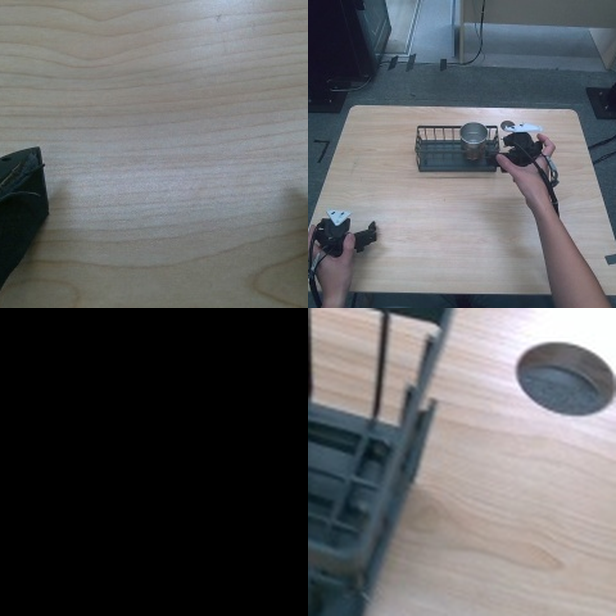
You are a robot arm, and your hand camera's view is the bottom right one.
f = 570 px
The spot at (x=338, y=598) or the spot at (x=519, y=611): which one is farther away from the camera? The spot at (x=519, y=611)
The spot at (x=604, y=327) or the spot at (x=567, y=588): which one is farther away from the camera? The spot at (x=604, y=327)
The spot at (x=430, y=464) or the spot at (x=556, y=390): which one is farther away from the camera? The spot at (x=556, y=390)
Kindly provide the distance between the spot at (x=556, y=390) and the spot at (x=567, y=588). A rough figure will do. 13 cm
